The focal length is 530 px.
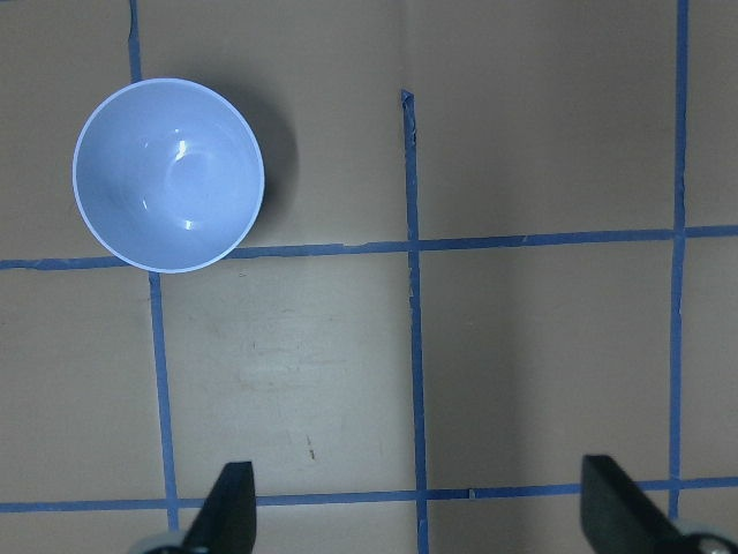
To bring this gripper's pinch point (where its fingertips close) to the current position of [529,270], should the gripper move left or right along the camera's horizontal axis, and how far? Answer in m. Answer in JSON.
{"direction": "right", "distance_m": 0.129}

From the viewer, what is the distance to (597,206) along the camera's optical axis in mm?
475

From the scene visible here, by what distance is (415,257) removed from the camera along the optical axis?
0.482m

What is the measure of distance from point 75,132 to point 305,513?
40.8cm

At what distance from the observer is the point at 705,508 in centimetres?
49.9

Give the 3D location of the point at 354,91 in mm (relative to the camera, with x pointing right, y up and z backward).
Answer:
(-17, 161, -467)

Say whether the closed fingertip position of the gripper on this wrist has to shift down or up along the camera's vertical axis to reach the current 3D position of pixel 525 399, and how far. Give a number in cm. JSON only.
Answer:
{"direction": "down", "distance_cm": 5.6}

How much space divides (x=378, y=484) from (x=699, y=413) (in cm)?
30.5

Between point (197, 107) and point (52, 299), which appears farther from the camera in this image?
point (52, 299)

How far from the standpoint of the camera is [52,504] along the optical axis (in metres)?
0.512

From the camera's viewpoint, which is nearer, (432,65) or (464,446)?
(432,65)

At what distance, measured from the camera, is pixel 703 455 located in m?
0.495

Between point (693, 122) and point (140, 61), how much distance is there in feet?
1.597

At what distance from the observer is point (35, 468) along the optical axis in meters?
0.507

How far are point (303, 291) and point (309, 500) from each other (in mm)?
200

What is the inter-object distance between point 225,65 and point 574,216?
336mm

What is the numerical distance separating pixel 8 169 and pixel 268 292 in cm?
25.7

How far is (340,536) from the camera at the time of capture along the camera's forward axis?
1.679ft

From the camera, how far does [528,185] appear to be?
1.554 feet

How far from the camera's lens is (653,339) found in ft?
1.599

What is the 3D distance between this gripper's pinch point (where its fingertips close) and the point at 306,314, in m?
0.337

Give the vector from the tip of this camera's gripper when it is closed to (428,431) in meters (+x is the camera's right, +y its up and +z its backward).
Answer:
(0.039, -0.086, -0.338)

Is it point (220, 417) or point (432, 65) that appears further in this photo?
point (220, 417)

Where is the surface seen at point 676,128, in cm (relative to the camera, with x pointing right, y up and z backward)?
(26.5, 12.9, -46.7)

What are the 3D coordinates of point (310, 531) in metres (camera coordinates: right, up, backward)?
(-0.061, -0.245, -0.511)
